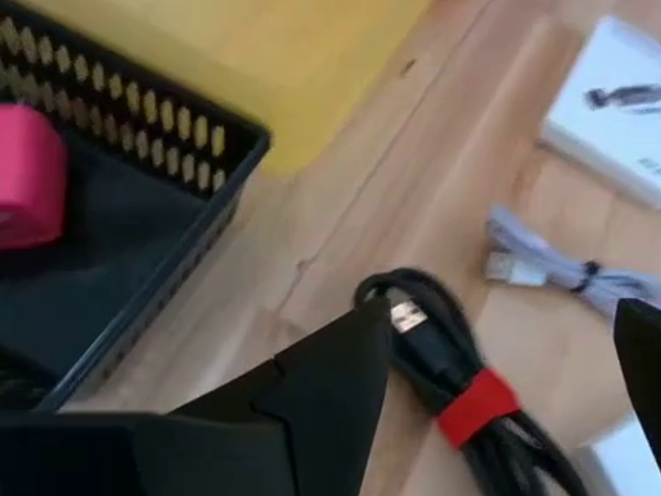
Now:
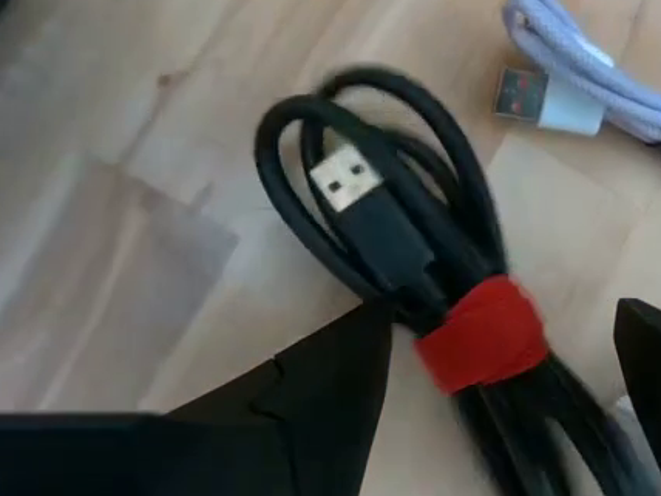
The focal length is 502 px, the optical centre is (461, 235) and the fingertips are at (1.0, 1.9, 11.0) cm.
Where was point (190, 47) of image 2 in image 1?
[315, 245]
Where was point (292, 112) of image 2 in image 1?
[375, 282]
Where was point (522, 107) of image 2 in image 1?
[500, 272]
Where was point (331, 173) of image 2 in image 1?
[400, 312]
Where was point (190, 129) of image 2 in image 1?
[315, 290]
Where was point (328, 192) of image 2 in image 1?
[398, 322]
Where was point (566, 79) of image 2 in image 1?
[524, 256]
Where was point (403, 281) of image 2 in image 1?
[444, 369]
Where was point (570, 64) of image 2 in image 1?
[525, 248]
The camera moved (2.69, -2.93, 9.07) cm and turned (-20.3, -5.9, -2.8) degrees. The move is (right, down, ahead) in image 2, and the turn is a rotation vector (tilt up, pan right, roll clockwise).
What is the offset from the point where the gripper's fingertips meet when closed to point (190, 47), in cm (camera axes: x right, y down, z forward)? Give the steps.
In image 1: (315, 245)
Lens distortion: small
Corrected for the turn = (315, 245) rotated by (20.3, 5.9, 2.8) degrees = (367, 56)
Disparity in x = 367 − 190 = 177 px
Pixels from centre = 367 − 461 = -94 px
Depth = (focal length × move right − pixels from centre × move ahead) ÷ disparity = (502 × 2.69 − (-94) × 9.07) ÷ 177 = (1350.38 − (-852.58)) ÷ 177 = 2202.96 ÷ 177 = 12.4 cm
Right of the camera = (x − centre x) × depth ÷ focal length = (190 − 461) × 12.4 ÷ 502 = -6.7 cm
Down from the camera = (y − centre y) × depth ÷ focal length = (47 − 235) × 12.4 ÷ 502 = -4.6 cm
Offset = (right, down, depth) − fingertips = (-6.7, -4.6, 12.4) − (1.0, 1.9, 11.0) = (-7.7, -6.5, 1.4) cm
Between the fingers? no
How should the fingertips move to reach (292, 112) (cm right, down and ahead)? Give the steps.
In image 1: (375, 282)
Lens distortion: small
Corrected for the turn = (375, 282) rotated by (20.3, 5.9, 2.8) degrees = (428, 98)
Disparity in x = 428 − 292 = 136 px
Pixels from centre = 428 − 461 = -33 px
Depth = (focal length × move right − pixels from centre × move ahead) ÷ disparity = (502 × 2.69 − (-33) × 9.07) ÷ 136 = (1350.38 − (-299.31)) ÷ 136 = 1649.69 ÷ 136 = 12.1 cm
Right of the camera = (x − centre x) × depth ÷ focal length = (292 − 461) × 12.1 ÷ 502 = -4.1 cm
Down from the camera = (y − centre y) × depth ÷ focal length = (112 − 235) × 12.1 ÷ 502 = -3.0 cm
Offset = (right, down, depth) − fingertips = (-4.1, -3.0, 12.1) − (1.0, 1.9, 11.0) = (-5.1, -4.9, 1.1) cm
Between the fingers? no
